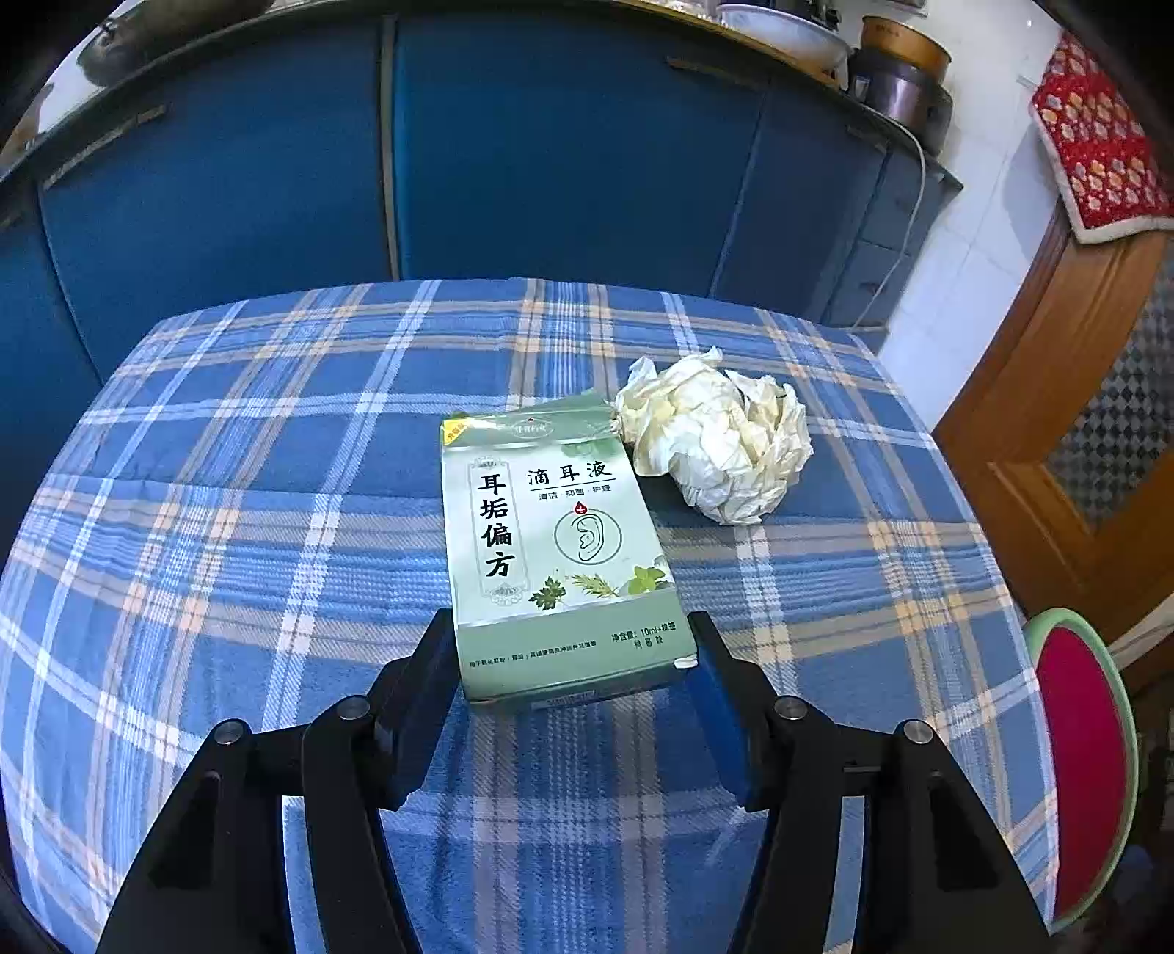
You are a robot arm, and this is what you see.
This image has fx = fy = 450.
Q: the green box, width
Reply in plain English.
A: The green box: about 5.6 centimeters.
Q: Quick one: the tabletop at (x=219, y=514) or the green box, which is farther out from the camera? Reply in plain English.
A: The tabletop is more distant.
